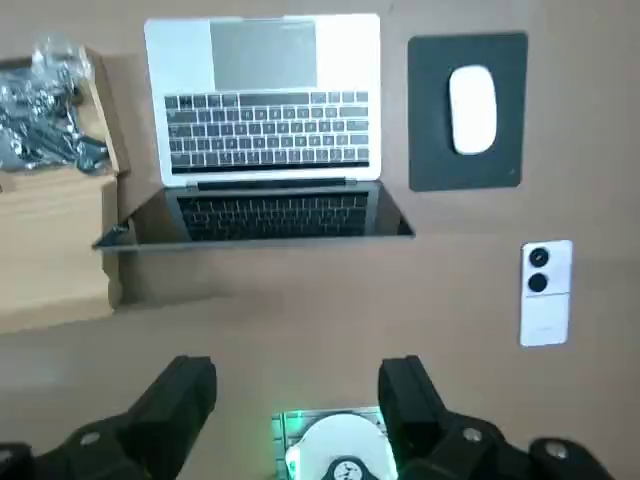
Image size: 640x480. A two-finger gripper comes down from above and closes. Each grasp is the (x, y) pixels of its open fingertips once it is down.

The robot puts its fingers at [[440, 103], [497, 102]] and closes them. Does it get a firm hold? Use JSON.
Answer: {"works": true}

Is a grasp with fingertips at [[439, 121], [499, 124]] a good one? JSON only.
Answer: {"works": true}

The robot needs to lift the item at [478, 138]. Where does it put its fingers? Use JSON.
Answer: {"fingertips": [[436, 112], [501, 105]]}

